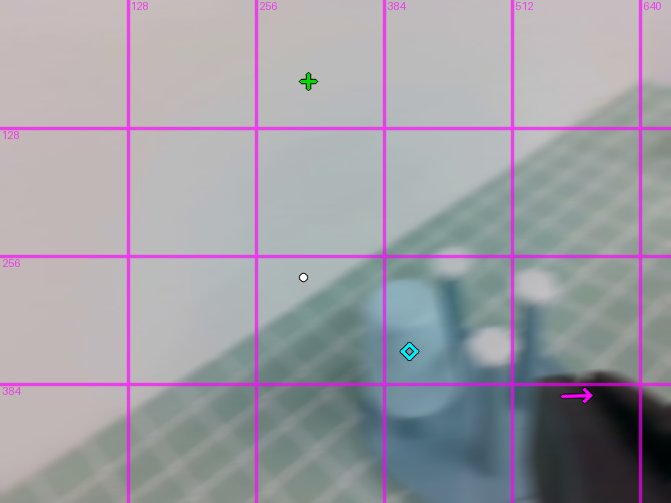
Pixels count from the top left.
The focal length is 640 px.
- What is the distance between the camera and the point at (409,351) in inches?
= 18.1
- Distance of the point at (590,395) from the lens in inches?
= 4.0
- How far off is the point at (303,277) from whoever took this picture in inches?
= 26.1
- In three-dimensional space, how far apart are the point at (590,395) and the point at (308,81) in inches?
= 19.0
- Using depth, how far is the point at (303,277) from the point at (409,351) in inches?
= 8.9
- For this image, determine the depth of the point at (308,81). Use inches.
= 21.6
